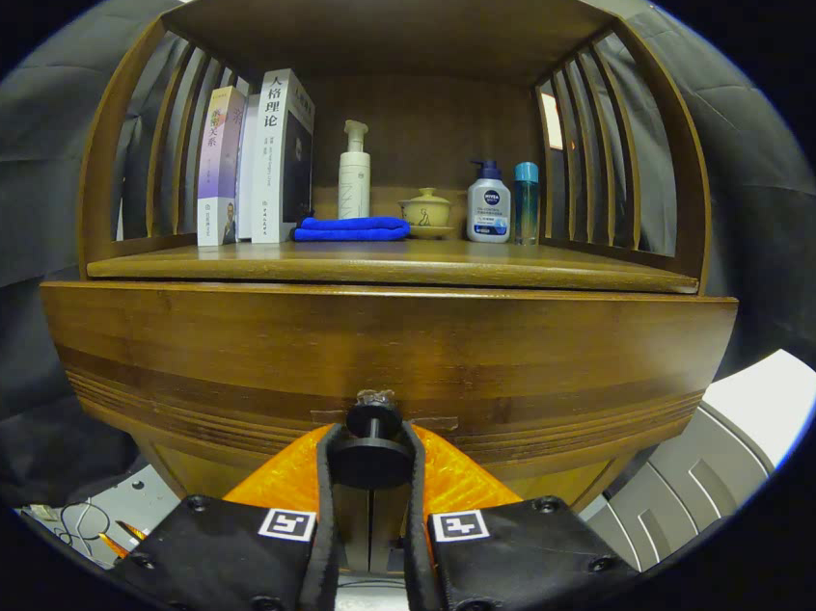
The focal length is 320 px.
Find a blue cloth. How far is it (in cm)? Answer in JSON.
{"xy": [361, 223], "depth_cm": 35.5}
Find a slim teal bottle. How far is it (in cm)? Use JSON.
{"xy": [524, 172], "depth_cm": 38.7}
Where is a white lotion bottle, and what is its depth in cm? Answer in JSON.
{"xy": [353, 163], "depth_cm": 38.2}
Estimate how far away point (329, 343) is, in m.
0.165
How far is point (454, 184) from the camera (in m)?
0.483
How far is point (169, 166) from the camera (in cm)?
28.3
